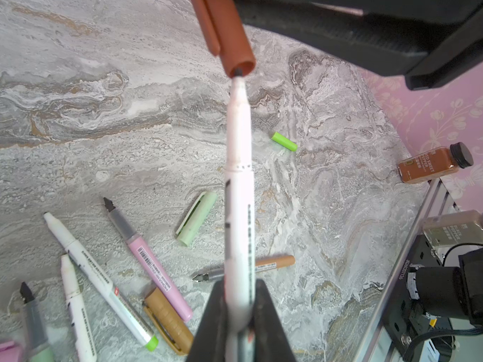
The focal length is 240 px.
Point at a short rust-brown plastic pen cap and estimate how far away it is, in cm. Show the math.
Position in the image: (230, 32)
Endpoints: (200, 25), (237, 11)
Apparent size = √((237 − 200)² + (25 − 11)²) = 40 px
True size ≈ 1.3 cm
Depth = focal length × true size / apparent size = 240 × 1.3 / 40 = 7.8 cm
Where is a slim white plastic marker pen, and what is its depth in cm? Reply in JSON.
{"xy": [238, 168], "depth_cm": 7.9}
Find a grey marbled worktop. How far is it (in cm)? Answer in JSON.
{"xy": [15, 102], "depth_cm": 20.3}
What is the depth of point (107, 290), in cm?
18.4
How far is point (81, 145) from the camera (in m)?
0.217
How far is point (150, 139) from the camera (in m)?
0.251
